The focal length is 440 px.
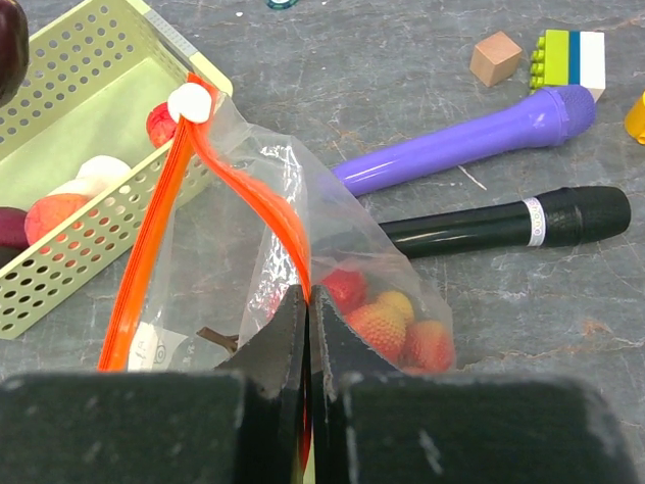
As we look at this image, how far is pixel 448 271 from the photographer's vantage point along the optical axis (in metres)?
0.35

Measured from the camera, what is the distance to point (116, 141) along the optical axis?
0.45 meters

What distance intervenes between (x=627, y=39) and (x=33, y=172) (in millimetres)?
600

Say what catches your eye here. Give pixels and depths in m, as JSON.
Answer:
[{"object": "black microphone", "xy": [510, 222], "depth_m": 0.331}, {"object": "orange-red zipper", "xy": [151, 233], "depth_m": 0.177}, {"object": "purple stick", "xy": [464, 140], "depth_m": 0.362}]

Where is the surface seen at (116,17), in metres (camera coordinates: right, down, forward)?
(-0.207, -0.225, 0.435)

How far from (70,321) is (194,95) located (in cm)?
29.5

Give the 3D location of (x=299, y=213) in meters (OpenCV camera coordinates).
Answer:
(-0.008, -0.010, 0.153)

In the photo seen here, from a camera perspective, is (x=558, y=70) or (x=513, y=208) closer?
(x=513, y=208)

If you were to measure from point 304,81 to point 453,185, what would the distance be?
18.7cm

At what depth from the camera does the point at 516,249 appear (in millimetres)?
355

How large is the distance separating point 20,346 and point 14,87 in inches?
8.74

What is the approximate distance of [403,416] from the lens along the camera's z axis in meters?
0.03

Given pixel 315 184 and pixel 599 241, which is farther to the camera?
pixel 599 241

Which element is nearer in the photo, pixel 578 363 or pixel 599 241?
pixel 578 363

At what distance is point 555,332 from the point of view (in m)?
0.33

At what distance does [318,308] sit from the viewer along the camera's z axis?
0.389ft

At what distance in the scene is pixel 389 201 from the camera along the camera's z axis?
0.38m

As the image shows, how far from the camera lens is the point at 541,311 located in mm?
333
